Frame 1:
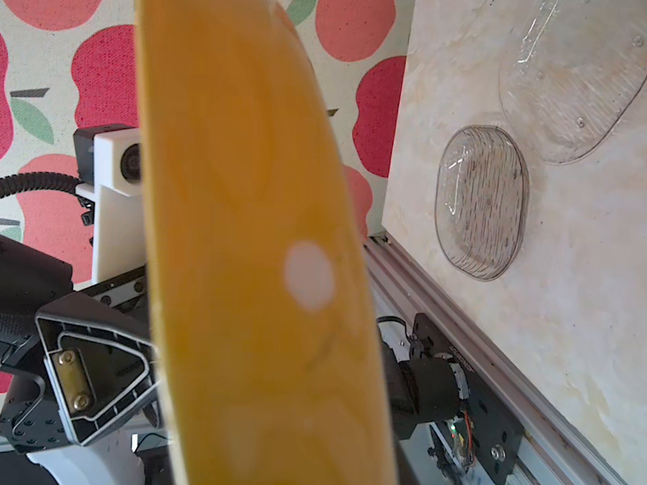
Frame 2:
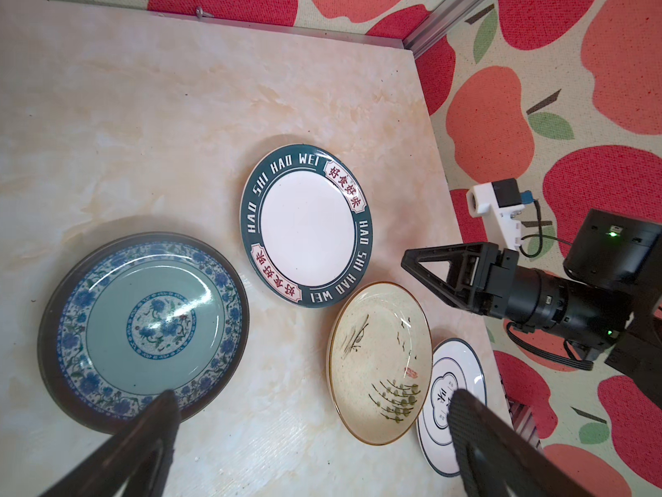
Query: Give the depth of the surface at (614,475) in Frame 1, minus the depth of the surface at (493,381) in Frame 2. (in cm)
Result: -20.2 centimeters
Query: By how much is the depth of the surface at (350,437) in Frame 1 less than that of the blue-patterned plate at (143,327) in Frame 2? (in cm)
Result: 16.7 centimeters
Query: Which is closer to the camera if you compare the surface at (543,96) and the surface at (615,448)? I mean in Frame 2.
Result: The surface at (543,96)
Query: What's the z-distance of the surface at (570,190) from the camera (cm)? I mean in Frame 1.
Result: 36.4 centimeters
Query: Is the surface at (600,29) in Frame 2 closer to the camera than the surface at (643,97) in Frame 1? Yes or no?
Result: No
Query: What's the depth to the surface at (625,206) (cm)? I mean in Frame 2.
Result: 41.5 centimeters
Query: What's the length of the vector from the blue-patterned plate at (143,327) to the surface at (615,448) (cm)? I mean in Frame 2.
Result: 75.7 centimeters
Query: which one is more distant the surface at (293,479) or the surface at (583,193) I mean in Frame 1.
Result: The surface at (583,193)
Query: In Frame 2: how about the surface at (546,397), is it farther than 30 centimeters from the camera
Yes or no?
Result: Yes
